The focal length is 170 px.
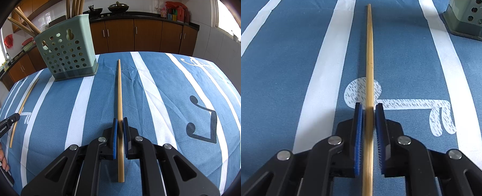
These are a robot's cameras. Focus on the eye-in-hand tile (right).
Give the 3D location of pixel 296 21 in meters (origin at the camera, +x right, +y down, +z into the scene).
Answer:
(-0.088, -0.097, 0.189)

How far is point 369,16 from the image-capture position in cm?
19.2

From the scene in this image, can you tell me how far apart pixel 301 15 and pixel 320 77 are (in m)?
0.115

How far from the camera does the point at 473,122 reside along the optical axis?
0.127m

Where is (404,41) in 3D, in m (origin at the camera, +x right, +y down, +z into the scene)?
(0.048, -0.063, 0.175)

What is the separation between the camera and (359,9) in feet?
0.673

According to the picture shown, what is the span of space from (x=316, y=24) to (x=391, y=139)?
0.554ft

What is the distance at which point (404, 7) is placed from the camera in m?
0.214

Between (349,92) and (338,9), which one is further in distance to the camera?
(338,9)

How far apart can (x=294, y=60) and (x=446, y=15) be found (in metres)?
0.219

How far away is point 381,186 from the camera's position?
4.12 inches

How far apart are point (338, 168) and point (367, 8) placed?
0.209 m

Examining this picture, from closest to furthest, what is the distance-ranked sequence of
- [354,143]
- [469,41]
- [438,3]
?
[354,143], [469,41], [438,3]

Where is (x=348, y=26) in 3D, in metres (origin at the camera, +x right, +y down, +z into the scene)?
(-0.016, -0.085, 0.185)

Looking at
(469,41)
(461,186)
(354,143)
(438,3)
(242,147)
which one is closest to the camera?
(461,186)

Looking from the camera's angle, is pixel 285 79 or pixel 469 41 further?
pixel 469 41

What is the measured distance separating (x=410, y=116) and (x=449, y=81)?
6.0cm

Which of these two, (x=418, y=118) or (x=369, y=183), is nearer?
(x=369, y=183)

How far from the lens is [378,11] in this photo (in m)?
0.204

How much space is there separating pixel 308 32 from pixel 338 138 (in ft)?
0.478

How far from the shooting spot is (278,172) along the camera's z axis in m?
0.059

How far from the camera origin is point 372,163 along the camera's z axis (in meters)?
0.106

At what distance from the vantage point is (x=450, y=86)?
0.481 feet
